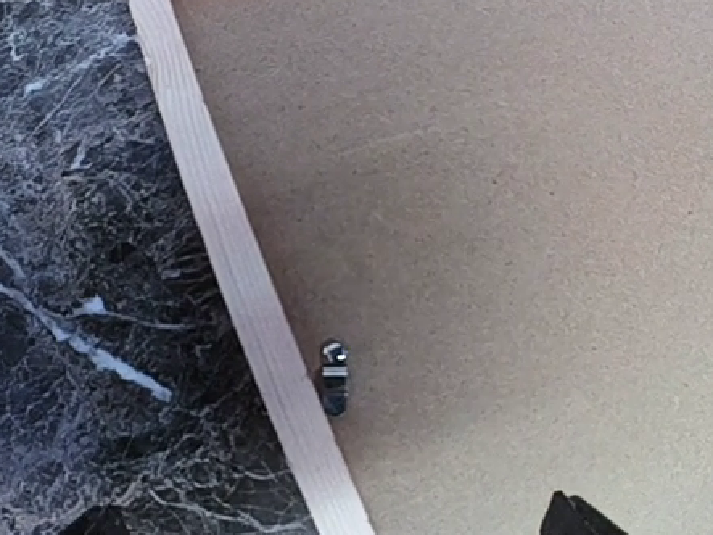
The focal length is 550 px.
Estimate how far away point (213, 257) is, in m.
0.184
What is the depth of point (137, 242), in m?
0.185
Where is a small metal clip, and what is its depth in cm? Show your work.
Position in the image: (332, 352)
Edge pixels: (334, 340), (334, 416)
Size in pixels = 416 − 340 = 76 px
Actual size ≈ 2.5 cm
Depth = focal length × actual size / size in pixels = 550 × 2.5 / 76 = 18.1 cm
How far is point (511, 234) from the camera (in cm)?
18.7
